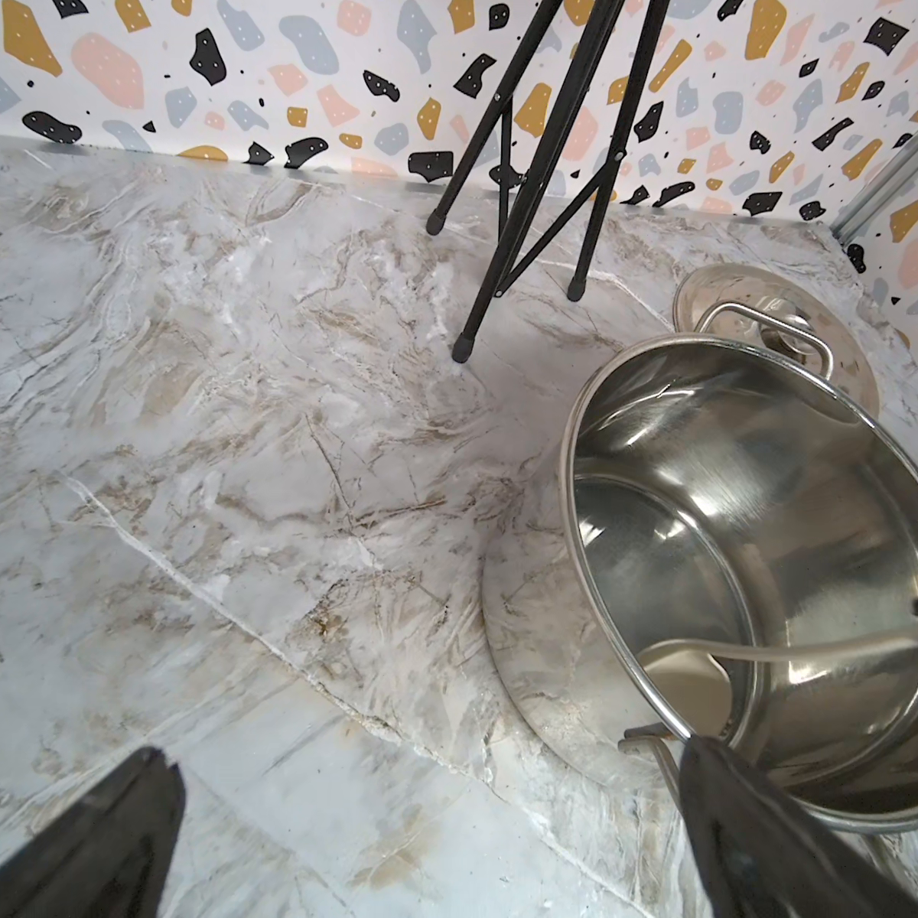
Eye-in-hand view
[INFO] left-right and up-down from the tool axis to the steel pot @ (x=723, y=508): right by 25.2 cm and down by 13.4 cm
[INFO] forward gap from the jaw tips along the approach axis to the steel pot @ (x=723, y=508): 32.2 cm
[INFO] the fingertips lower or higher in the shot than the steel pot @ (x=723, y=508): lower
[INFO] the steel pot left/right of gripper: right
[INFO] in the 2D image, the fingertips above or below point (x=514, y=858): above
